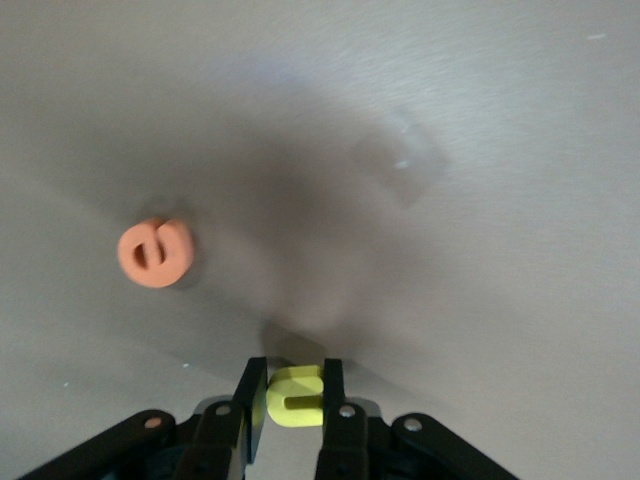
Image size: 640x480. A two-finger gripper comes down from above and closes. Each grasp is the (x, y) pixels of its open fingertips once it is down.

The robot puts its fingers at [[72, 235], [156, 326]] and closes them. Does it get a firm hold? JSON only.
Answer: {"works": false, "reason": "misses"}

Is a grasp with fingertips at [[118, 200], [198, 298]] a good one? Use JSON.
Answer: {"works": true}

